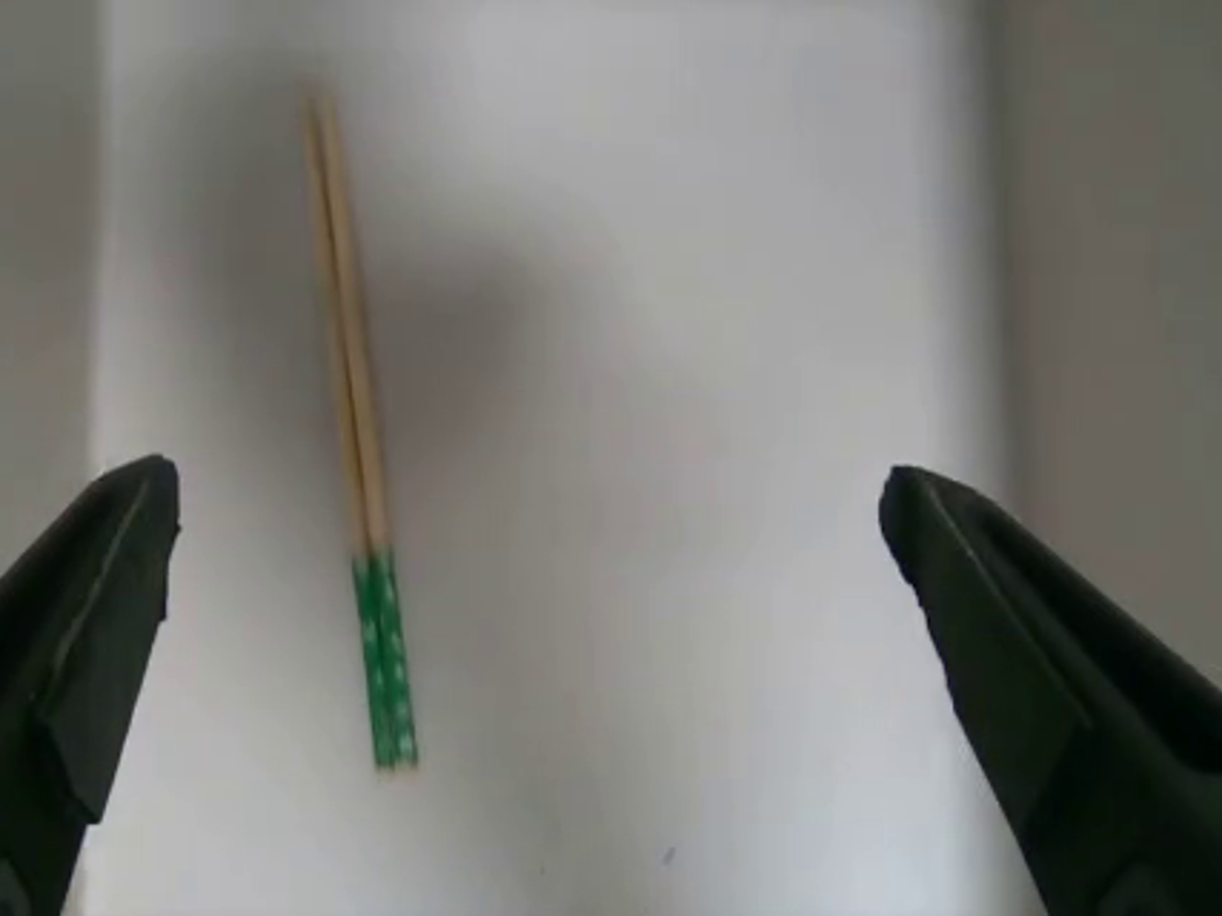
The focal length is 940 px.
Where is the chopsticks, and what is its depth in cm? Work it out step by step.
Position in the image: (359, 470)
Endpoints: (319, 94), (397, 768)
Size in the image = sqrt((397 - 319)^2 + (768 - 94)^2) = 678 px
Real size ≈ 24.4 cm
Depth = focal length * real size / size in the image = 940 * 24.4 / 678 = 33.8 cm
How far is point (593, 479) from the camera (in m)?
0.34
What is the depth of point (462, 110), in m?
0.34
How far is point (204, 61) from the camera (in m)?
0.33
